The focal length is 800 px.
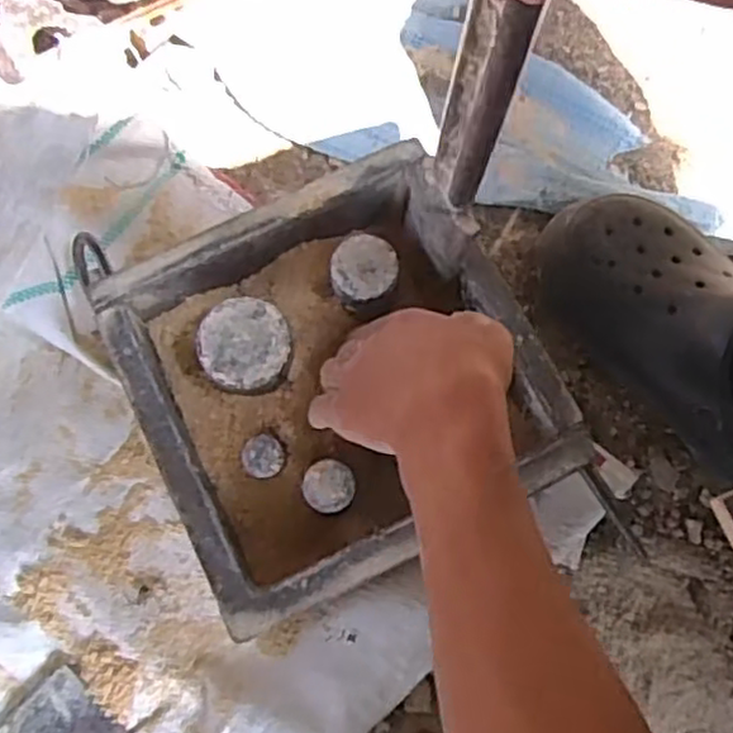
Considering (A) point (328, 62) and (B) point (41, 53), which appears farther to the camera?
(A) point (328, 62)

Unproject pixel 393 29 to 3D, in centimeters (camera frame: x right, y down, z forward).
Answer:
(2.2, -28.1, 66.4)

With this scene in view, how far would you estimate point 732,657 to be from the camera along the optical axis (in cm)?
56.9

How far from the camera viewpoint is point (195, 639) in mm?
563

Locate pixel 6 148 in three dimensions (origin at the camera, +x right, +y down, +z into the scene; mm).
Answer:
(-268, -162, 587)

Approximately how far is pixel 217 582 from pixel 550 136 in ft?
1.437

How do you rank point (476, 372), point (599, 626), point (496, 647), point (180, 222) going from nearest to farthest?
point (496, 647), point (476, 372), point (599, 626), point (180, 222)

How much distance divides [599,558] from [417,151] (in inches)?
12.54

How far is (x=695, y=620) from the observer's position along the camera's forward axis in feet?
1.886

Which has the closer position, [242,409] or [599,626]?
[242,409]

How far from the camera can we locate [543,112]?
0.650 m

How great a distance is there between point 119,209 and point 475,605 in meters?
0.457

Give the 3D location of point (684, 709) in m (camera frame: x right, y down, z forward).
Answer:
(0.220, 0.238, 0.560)

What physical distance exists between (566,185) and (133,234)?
1.121 feet

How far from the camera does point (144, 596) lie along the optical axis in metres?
0.561

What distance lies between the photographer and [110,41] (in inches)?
23.82

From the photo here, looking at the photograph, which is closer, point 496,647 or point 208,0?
point 496,647

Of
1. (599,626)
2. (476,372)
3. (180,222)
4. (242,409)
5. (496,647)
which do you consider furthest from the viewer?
(180,222)

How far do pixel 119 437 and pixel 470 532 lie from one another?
0.369 meters

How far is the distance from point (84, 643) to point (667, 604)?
1.353 ft

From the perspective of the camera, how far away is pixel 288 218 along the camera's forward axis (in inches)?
20.16

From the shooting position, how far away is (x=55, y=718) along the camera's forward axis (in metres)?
0.539

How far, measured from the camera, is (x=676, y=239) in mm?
579
